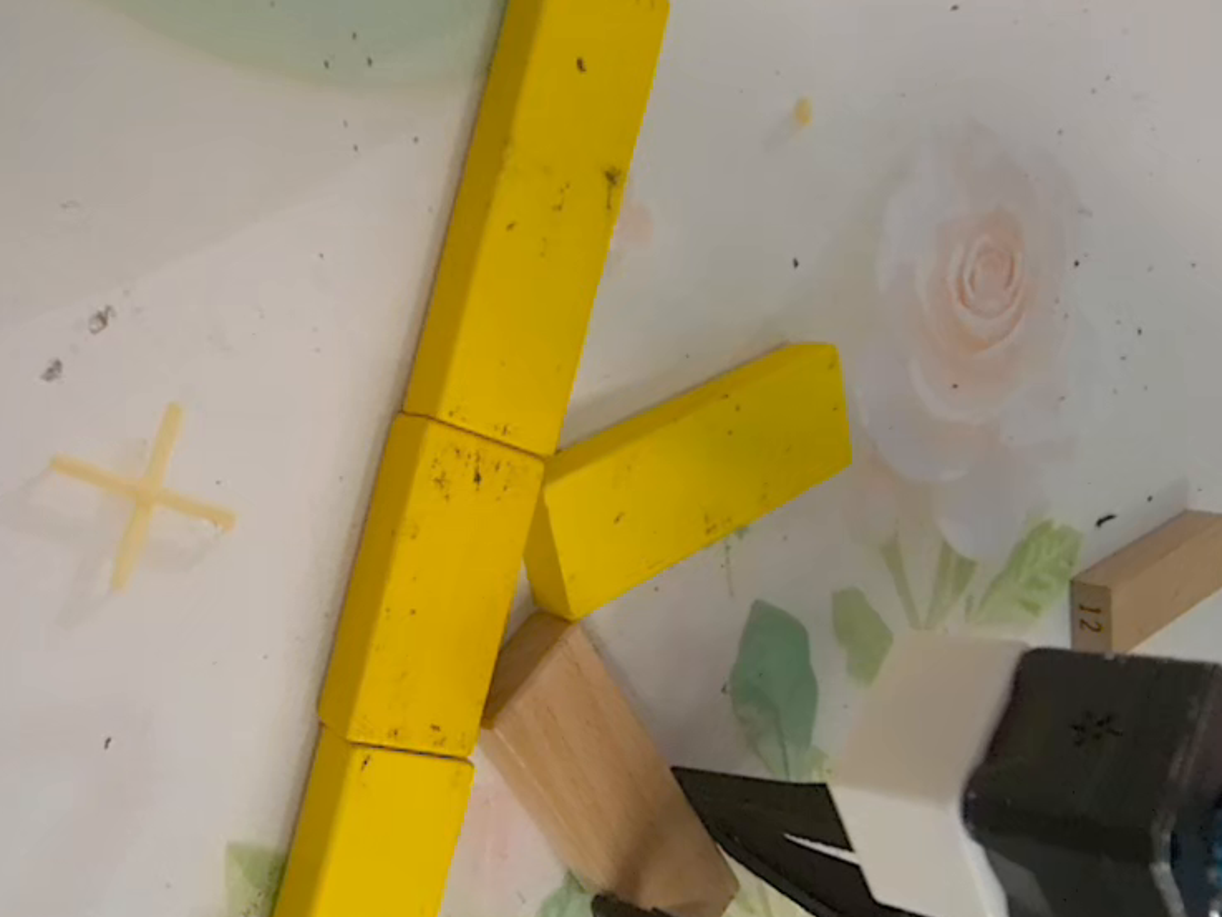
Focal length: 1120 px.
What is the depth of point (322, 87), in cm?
20.4
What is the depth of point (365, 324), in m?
0.215
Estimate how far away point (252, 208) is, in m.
0.200
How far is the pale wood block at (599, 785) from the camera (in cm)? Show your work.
Real size ~ 3.2 cm
Opposite edges: (539, 826), (658, 747)
Size in the image = sqrt((658 - 539)**2 + (826 - 747)**2) = 143 px
Depth = focal length * real size / size in the image = 1120 * 3.2 / 143 = 25.1 cm
